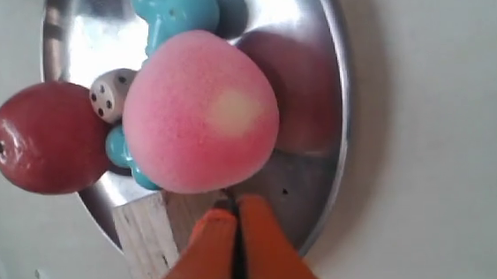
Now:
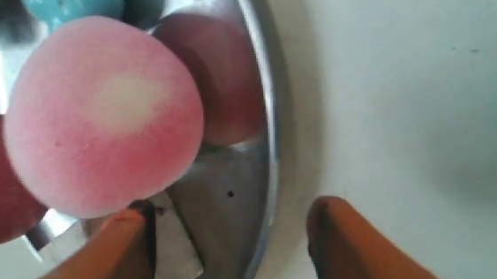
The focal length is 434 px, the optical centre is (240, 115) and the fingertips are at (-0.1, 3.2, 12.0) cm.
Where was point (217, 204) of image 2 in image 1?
[272, 197]
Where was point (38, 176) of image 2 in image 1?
[155, 157]
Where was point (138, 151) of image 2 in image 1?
[236, 151]
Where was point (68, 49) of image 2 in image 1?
[192, 62]
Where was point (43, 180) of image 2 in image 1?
[158, 161]
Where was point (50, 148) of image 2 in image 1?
[172, 138]
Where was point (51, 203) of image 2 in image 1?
[158, 179]
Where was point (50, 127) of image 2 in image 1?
[175, 122]
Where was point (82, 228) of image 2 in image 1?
[163, 199]
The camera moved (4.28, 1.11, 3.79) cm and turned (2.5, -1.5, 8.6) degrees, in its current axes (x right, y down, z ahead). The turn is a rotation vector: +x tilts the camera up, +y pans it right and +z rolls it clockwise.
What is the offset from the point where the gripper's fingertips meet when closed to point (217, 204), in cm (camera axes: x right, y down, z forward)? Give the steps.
Same point in image 1: (272, 197)
Lens distortion: small
Corrected for the turn = (272, 197) rotated by (-2.5, 1.5, -8.6) degrees = (297, 210)
Disparity in x = 297 − 217 = 80 px
Pixels from centre = 297 − 240 = 57 px
Depth = (focal length × move right − pixels from centre × move ahead) ÷ disparity = (434 × 4.28 − 57 × 3.79) ÷ 80 = (1857.52 − 216.03) ÷ 80 = 1641.49 ÷ 80 = 20.5 cm
Right of the camera = (x − centre x) × depth ÷ focal length = (217 − 240) × 20.5 ÷ 434 = -1.1 cm
Down from the camera = (y − centre y) × depth ÷ focal length = (204 − 115) × 20.5 ÷ 434 = 4.2 cm
From the fingertips = (right, down, depth) − fingertips = (-1.1, 4.2, 20.5) − (-0.1, 3.2, 12.0) = (-1.0, 1.0, 8.5) cm
Between the fingers? no
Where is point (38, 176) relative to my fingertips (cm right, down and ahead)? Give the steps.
Same point in image 1: (155, 157)
Lens distortion: small
Corrected for the turn = (155, 157) rotated by (-2.5, 1.5, -8.6) degrees = (175, 187)
Disparity in x = 175 − 38 = 137 px
Pixels from centre = 175 − 240 = -65 px
Depth = (focal length × move right − pixels from centre × move ahead) ÷ disparity = (434 × 4.28 − (-65) × 3.79) ÷ 137 = (1857.52 − (-246.35)) ÷ 137 = 2103.87 ÷ 137 = 15.4 cm
Right of the camera = (x − centre x) × depth ÷ focal length = (38 − 240) × 15.4 ÷ 434 = -7.2 cm
Down from the camera = (y − centre y) × depth ÷ focal length = (176 − 115) × 15.4 ÷ 434 = 2.2 cm
From the fingertips = (right, down, depth) − fingertips = (-7.2, 2.2, 15.4) − (-0.1, 3.2, 12.0) = (-7.1, -1.0, 3.4) cm
Between the fingers? no
